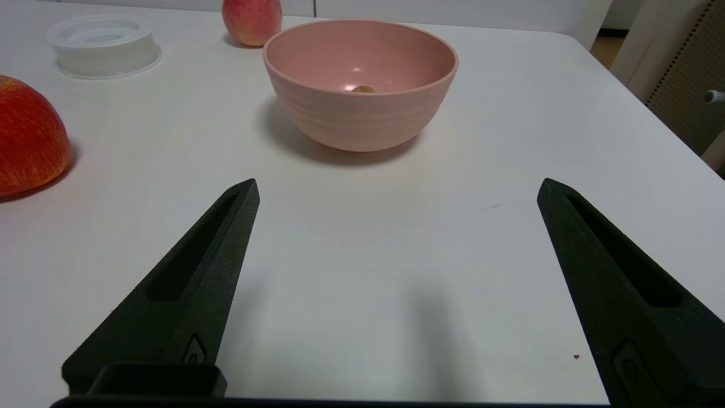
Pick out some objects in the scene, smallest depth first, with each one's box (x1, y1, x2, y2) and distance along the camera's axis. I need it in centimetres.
1. red apple: [0, 75, 71, 197], 24.5 cm
2. pink bowl: [263, 20, 458, 152], 35.7 cm
3. white plastic lid: [46, 15, 161, 79], 37.5 cm

